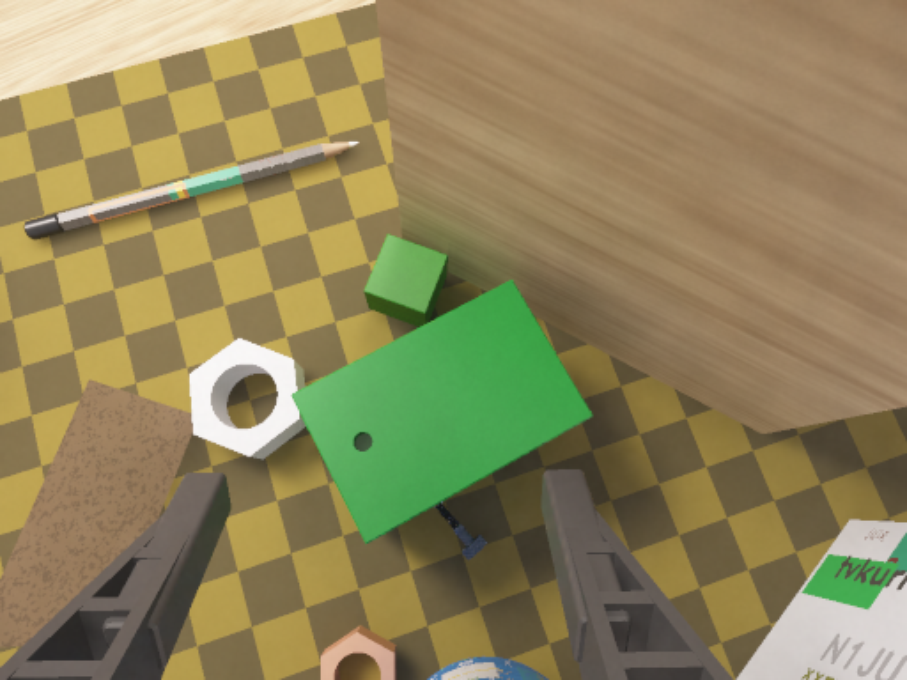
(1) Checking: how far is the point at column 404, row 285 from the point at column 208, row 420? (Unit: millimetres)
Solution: 87
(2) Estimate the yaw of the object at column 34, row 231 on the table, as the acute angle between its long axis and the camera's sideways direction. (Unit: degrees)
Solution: 18
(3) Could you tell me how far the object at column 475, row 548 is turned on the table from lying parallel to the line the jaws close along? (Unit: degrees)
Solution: 49
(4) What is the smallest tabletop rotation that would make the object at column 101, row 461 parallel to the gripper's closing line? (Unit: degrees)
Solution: 72
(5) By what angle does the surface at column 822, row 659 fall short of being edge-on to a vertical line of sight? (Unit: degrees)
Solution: 0
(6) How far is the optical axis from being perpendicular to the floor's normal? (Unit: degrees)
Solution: 77
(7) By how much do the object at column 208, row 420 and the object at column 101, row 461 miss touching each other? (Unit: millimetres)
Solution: 4
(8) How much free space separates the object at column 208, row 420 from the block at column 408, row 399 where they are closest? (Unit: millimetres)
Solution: 5
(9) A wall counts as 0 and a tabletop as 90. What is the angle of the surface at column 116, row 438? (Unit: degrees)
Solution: 26
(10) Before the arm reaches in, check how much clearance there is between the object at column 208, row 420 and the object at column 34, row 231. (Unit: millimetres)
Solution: 71
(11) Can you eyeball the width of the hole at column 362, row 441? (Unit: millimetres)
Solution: 6
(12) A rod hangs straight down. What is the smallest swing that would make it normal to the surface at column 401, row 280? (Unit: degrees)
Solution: 0
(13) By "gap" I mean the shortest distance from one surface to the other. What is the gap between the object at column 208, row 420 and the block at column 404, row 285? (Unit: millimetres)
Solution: 36
